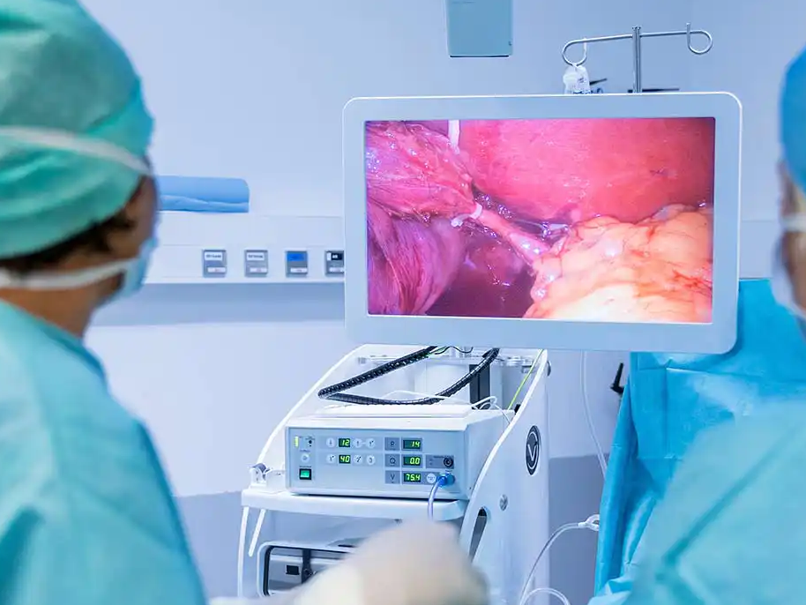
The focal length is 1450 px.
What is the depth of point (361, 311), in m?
2.088
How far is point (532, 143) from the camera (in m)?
2.016
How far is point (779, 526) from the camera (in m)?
1.154
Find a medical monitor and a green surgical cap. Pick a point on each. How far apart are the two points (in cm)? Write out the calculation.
Medical monitor: pixel (544, 221), depth ≈ 205.9 cm
Green surgical cap: pixel (11, 113), depth ≈ 125.7 cm
Offset in the image plane ≈ 49.0 cm
Depth offset = 205.9 − 125.7 = 80.2 cm
Straight-line distance = √(offset in the image plane² + depth offset²) = √(49.0² + 80.2²) = 94.0 cm
